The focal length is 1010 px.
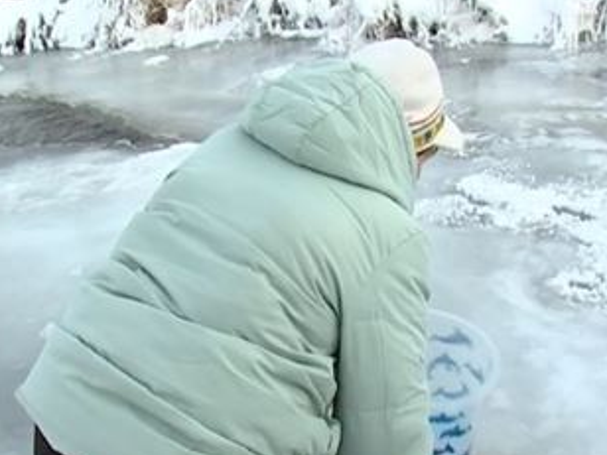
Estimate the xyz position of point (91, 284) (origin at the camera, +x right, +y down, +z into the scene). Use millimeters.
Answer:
(-311, 86, 1503)

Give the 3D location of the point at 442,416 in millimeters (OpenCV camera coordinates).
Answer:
(299, 406, 2122)

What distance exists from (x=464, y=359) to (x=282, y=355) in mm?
985

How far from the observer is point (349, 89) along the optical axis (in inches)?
56.5

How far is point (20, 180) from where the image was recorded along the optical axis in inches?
198

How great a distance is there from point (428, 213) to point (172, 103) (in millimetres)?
2582

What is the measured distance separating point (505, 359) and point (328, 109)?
5.95ft

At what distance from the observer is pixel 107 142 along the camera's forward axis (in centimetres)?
554

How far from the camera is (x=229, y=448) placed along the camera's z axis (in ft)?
4.40

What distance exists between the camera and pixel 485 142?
4931 mm

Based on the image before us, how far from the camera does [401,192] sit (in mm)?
1464

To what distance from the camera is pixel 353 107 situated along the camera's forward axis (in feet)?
4.66

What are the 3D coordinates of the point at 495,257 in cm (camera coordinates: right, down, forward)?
(71, 11, 367)

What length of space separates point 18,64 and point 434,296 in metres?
5.32

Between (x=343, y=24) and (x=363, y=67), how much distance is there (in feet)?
19.9

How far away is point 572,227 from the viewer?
151 inches

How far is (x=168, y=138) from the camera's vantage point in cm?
548
